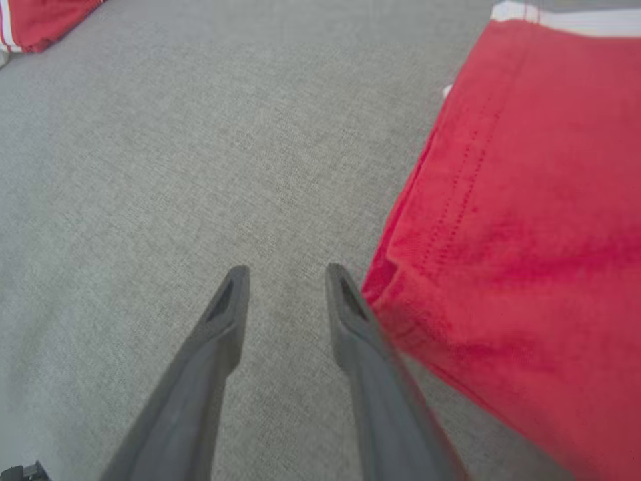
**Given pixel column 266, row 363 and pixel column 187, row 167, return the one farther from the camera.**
Pixel column 187, row 167

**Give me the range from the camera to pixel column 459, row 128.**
0.126 m

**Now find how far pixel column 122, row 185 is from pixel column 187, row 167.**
0.044 m

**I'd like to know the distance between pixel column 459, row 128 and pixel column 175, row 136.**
0.156 m

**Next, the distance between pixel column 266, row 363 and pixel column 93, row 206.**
0.147 m

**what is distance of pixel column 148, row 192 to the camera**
0.182 m

